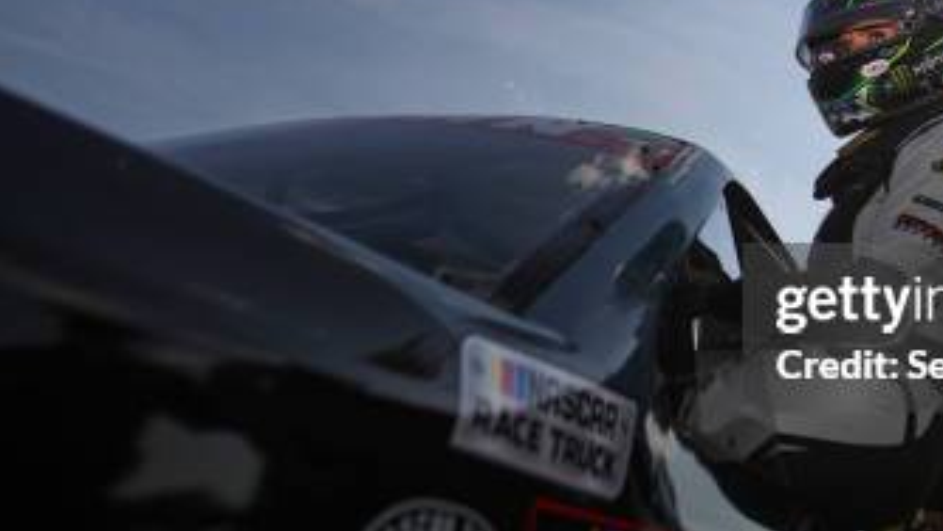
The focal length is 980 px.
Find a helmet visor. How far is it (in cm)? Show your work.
Pixel: (851, 38)
Opposite edges: (797, 60), (907, 18)
Apparent span = √((907 - 797)² + (60 - 18)²) = 118 px
True span ≈ 17.7 cm
Distance from the camera = focal length · true span / apparent span = 980 · 17.7 / 118 = 147.0 cm
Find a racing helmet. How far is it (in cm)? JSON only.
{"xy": [890, 35], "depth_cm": 145.5}
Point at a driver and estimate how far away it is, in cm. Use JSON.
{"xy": [913, 111], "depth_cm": 142.0}
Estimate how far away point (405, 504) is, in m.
0.532
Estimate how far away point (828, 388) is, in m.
0.956
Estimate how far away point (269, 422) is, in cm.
49.3
